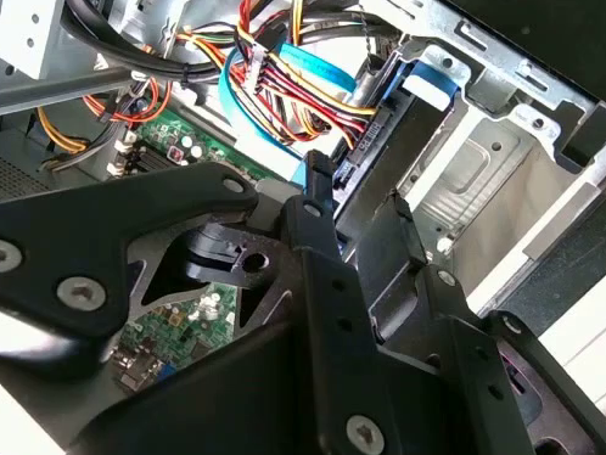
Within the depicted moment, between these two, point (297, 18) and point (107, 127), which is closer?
point (297, 18)

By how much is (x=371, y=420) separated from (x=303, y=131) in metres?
0.239

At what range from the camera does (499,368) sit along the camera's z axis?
0.094 meters

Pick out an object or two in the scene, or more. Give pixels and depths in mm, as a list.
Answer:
- motherboard (170, 337): 433 mm

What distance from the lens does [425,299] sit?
0.116 meters

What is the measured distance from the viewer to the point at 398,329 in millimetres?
123

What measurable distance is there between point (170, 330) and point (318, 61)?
0.296 meters

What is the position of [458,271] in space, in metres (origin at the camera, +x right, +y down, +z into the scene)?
(0.096, 0.028, 0.294)

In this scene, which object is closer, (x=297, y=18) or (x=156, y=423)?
(x=156, y=423)

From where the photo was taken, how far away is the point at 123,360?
449 millimetres

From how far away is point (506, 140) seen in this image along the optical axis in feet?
0.994

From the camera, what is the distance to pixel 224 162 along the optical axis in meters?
0.348

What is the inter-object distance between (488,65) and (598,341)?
28.9cm

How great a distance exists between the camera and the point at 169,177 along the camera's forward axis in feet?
0.344

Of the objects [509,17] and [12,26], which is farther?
[12,26]

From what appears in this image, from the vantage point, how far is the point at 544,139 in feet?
0.514

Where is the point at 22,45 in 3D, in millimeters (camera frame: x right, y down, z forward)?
(-110, -71, 192)

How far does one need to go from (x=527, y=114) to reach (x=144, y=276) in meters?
0.128
